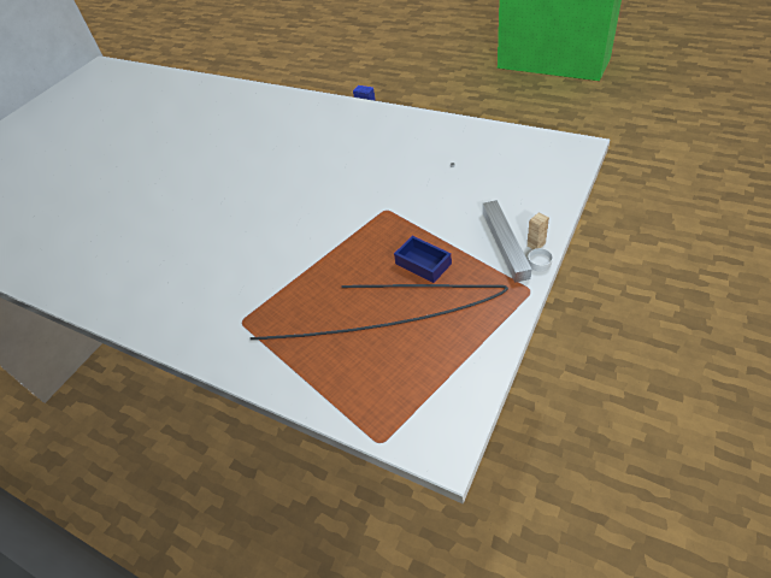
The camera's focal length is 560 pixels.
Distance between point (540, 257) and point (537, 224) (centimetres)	6.1 centimetres
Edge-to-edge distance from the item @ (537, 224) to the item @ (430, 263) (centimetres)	13.5 centimetres
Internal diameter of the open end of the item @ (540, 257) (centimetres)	3.7 centimetres
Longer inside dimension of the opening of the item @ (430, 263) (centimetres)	7.3 centimetres
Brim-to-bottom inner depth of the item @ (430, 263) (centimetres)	2.2 centimetres
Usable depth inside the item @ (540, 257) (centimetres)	1.2 centimetres
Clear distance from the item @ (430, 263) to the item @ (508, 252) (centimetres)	8.7 centimetres
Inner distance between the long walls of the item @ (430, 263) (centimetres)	4.3 centimetres
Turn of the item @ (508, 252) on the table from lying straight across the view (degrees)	79 degrees
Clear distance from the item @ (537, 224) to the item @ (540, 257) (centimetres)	0.8 centimetres
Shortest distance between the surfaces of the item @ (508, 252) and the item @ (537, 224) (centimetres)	2.0 centimetres
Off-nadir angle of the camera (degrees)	42 degrees
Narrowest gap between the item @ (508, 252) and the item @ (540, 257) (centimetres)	0.7 centimetres
